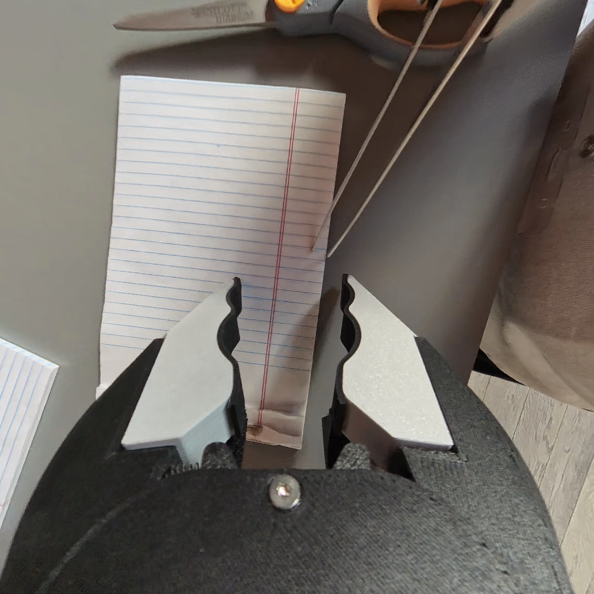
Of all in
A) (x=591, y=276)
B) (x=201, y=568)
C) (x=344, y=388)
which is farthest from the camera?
(x=591, y=276)

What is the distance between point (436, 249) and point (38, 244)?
0.242 metres

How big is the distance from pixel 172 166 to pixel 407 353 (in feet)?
0.537

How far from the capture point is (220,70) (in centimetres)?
15.8

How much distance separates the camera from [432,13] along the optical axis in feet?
0.417

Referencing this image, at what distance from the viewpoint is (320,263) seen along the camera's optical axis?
0.159 meters

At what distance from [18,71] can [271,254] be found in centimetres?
19.0

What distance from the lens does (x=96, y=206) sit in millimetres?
165

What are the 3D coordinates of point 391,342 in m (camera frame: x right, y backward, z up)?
(0.031, -0.090, -0.015)

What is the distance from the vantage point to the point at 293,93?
6.15 inches

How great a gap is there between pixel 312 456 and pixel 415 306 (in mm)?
110

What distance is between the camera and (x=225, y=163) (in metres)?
0.160

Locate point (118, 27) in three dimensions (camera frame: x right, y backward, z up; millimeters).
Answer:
(-99, -151, 149)

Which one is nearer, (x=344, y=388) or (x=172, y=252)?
(x=344, y=388)

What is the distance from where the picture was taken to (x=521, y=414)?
1.098 m

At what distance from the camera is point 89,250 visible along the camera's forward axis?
0.167m

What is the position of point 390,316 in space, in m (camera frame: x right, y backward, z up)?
(0.036, -0.103, -0.007)

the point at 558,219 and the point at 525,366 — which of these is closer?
the point at 558,219

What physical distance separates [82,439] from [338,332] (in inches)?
4.90

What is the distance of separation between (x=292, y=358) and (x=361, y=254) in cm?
7.4

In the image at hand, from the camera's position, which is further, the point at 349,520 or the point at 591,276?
the point at 591,276

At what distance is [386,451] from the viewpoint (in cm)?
6.3

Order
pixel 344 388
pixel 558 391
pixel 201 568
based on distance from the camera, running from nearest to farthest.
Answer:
pixel 201 568, pixel 344 388, pixel 558 391
